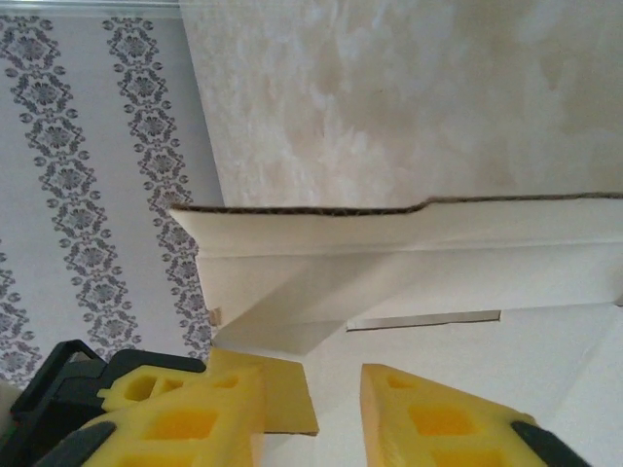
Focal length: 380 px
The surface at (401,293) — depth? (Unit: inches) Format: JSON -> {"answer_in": 4.2}
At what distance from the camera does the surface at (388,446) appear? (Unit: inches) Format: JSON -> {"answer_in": 2.5}
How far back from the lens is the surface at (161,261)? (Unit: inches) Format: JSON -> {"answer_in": 24.5}
